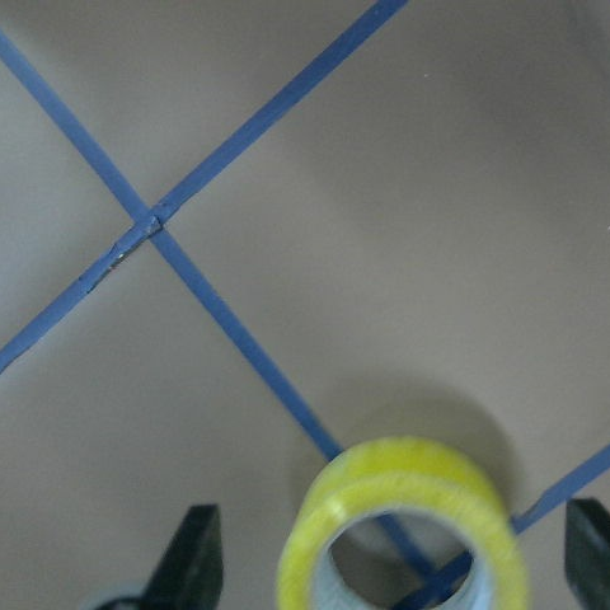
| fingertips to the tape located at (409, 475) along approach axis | 9 cm |
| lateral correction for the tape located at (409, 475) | Right |
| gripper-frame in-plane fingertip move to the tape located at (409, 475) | Right: 2 cm and down: 3 cm |
